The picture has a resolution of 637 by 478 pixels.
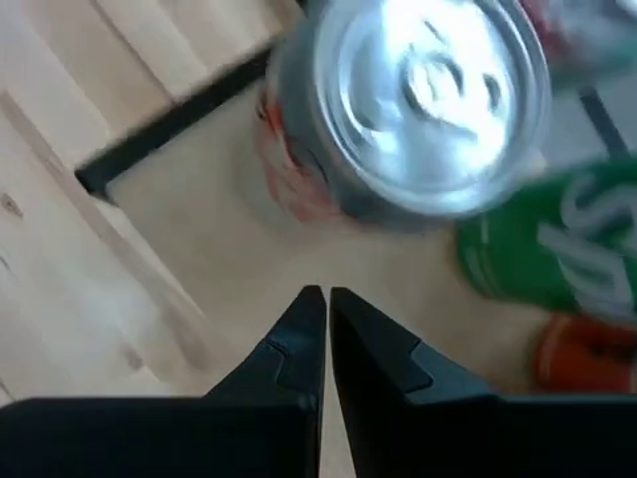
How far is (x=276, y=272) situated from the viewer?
20.6cm

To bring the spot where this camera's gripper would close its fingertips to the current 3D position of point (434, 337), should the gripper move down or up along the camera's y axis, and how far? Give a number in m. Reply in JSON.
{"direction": "down", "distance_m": 0.034}

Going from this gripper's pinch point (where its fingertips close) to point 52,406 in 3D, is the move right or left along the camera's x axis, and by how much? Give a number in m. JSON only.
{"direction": "left", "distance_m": 0.027}

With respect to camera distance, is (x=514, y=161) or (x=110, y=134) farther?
(x=110, y=134)

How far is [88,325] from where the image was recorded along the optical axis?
12.37 inches

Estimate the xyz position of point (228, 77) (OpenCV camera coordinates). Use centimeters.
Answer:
(-3.6, -6.5, 17.1)

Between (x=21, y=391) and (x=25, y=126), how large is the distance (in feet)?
0.635

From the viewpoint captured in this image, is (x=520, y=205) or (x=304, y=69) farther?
(x=520, y=205)

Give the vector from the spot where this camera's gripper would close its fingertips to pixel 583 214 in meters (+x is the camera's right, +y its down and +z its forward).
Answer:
(0.086, -0.026, 0.042)

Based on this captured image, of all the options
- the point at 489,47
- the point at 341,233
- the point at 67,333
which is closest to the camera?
the point at 489,47

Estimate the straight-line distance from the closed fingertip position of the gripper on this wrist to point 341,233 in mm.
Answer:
107

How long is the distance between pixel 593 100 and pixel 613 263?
5.379 feet

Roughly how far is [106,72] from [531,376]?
1.155 ft

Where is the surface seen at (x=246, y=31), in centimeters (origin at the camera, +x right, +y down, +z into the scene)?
(-5.9, -16.9, 34.6)

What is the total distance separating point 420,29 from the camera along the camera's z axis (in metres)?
0.094

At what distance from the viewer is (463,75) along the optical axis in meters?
0.095

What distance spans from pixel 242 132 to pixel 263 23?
0.196 meters

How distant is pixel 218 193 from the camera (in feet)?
0.650

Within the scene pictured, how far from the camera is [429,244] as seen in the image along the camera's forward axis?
0.227 metres

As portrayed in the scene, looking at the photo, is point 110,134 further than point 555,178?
Yes

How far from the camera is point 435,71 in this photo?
0.309ft

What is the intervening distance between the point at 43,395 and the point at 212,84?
27.4cm

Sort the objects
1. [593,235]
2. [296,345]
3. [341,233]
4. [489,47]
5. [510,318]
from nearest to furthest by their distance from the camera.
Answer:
[296,345]
[489,47]
[593,235]
[341,233]
[510,318]

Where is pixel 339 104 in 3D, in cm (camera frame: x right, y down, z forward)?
(0.4, -2.8, 9.0)

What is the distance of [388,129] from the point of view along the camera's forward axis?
0.093 meters

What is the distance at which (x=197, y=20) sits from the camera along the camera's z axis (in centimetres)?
33.6

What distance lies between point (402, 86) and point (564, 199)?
0.102m
